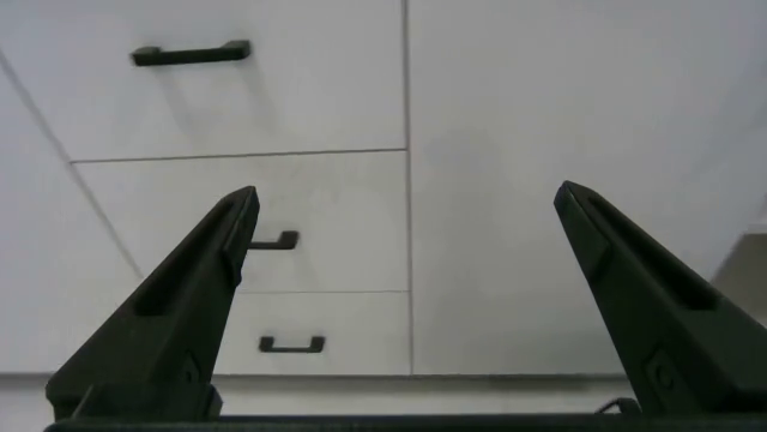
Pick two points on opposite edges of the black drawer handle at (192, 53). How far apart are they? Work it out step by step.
Real size ~ 10.1 cm
Edges: (132, 58), (249, 49)
Size in pixels = sqrt((249 - 132)**2 + (58 - 49)**2) = 117 px
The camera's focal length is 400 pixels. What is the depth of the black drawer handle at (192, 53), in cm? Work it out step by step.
Distance from the camera = focal length * real size / size in pixels = 400 * 10.1 / 117 = 34.5 cm
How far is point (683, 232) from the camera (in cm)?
45.1
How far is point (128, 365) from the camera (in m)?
0.068
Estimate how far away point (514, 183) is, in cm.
40.9
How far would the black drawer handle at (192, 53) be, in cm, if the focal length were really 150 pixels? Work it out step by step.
Distance from the camera = focal length * real size / size in pixels = 150 * 10.1 / 117 = 12.9 cm
